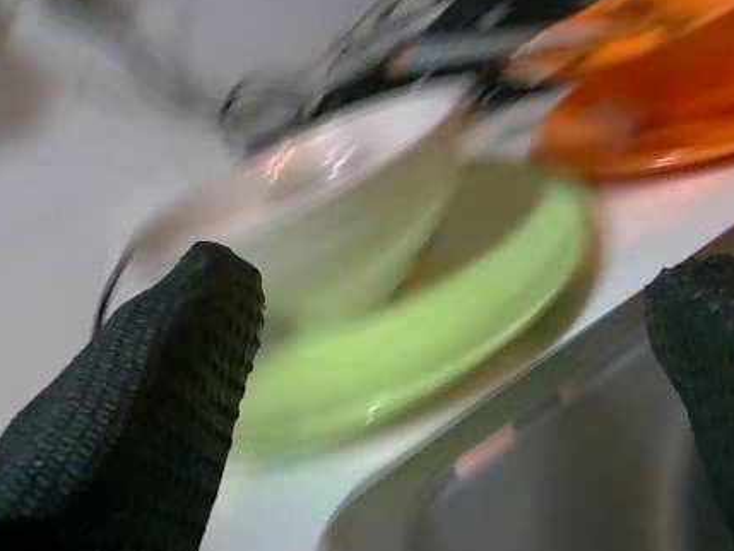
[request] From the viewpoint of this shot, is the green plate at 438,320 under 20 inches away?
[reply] yes
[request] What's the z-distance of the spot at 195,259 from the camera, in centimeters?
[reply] 9.2 centimeters
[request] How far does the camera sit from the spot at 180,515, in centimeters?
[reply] 7.3 centimeters
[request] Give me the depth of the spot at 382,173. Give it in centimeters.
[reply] 22.9 centimeters
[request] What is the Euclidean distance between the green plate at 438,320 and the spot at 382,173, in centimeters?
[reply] 6.2 centimeters
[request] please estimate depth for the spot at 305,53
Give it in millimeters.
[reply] 789 millimeters
